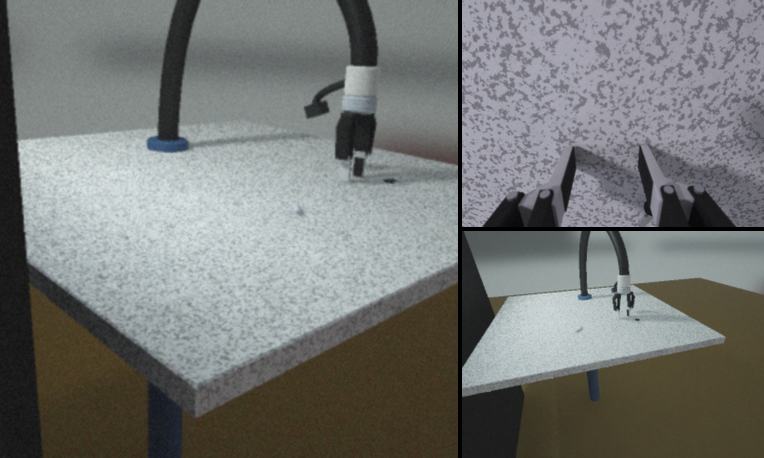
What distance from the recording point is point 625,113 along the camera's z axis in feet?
0.37

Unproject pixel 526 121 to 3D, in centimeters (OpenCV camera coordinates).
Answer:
(-5.9, 0.5, 11.4)

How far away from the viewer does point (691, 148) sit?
12.6 centimetres

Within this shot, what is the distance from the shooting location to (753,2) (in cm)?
8.8

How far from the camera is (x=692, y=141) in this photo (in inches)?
4.87

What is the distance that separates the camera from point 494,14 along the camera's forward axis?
0.09 meters

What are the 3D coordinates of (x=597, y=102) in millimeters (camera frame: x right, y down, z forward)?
(-10, -7, 109)

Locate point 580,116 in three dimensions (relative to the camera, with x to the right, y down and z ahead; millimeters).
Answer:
(-22, 2, 113)

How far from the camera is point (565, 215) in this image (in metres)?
0.15

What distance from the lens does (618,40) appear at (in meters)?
0.09

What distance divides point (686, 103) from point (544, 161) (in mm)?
112

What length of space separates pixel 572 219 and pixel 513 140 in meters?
0.09

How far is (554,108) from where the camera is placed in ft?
0.36

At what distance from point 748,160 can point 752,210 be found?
0.213 feet

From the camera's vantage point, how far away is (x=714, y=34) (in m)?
0.09
